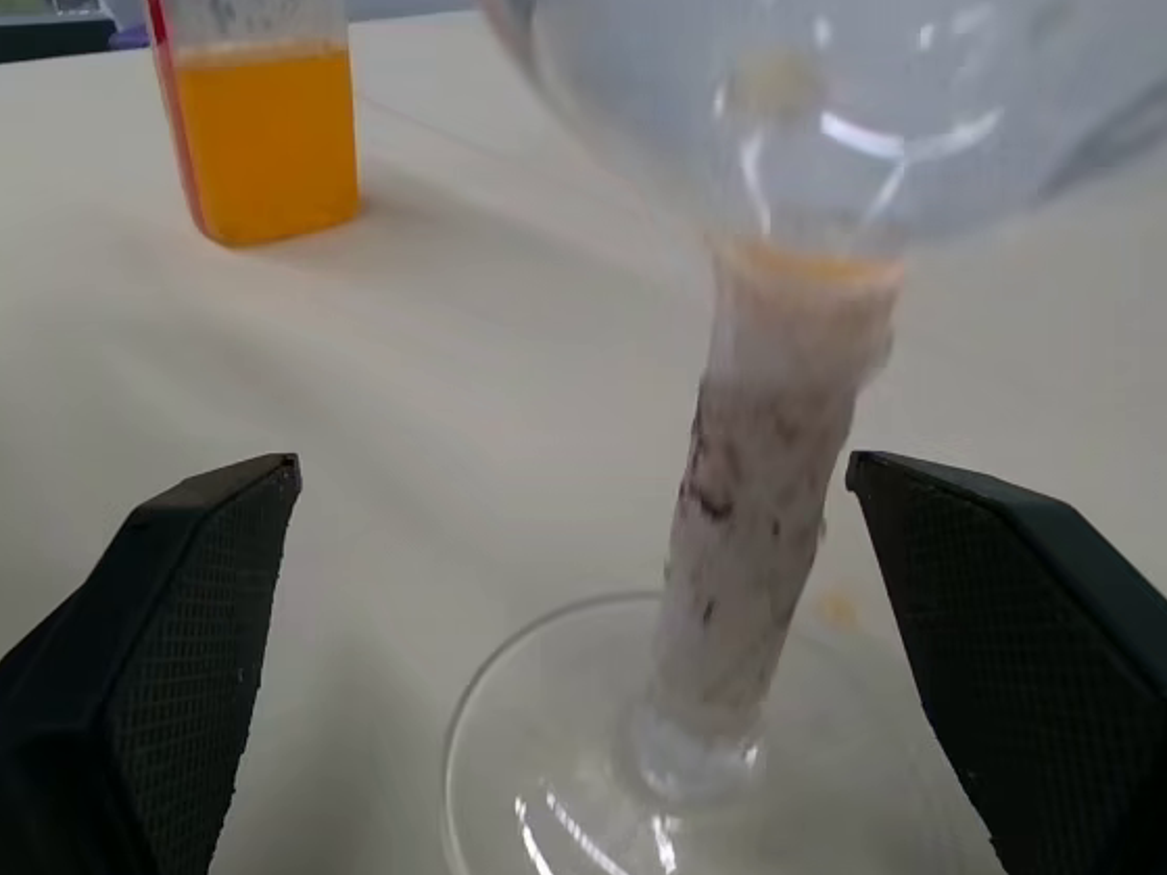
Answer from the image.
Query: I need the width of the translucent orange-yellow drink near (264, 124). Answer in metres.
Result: 0.06 metres
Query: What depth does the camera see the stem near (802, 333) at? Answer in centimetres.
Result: 7 centimetres
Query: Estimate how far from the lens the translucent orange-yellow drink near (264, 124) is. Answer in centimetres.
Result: 27 centimetres
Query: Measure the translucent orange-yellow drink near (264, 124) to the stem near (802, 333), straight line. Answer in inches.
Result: 10 inches
